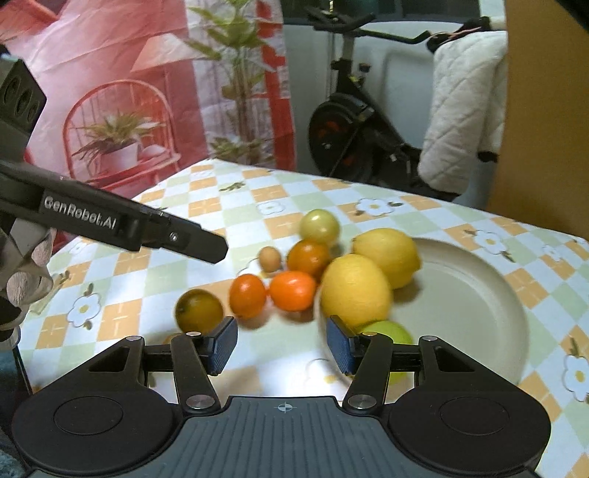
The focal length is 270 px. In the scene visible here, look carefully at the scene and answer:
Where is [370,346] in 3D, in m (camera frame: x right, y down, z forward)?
(0.031, 0.032, 0.090)

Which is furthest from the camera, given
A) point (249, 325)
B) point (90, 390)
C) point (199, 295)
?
point (249, 325)

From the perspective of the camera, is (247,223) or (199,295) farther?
(247,223)

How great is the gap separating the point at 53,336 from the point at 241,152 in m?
0.96

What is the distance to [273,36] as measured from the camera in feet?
2.68

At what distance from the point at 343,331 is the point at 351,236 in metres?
0.23

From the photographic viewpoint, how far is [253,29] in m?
0.77

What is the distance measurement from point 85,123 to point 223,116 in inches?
20.13

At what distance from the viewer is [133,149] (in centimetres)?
80.5

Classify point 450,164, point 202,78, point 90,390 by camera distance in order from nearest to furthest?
1. point 90,390
2. point 450,164
3. point 202,78

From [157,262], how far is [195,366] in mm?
286

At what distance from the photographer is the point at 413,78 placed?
0.98m

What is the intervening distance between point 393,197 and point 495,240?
177mm

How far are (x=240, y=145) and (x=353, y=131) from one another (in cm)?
48.8

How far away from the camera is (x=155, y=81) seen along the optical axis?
71.5cm

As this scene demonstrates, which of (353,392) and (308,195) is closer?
(353,392)

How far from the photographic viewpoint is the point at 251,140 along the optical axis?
1028 millimetres

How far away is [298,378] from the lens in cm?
19.4

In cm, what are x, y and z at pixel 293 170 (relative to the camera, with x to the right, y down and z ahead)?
(4.9, -39.2, 119.3)

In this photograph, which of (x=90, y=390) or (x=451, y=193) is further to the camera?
(x=451, y=193)

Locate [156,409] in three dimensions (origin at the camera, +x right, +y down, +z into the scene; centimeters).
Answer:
(-2.8, 3.4, 4.9)

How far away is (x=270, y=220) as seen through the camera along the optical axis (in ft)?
1.23

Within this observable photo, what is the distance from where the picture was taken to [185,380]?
65 millimetres
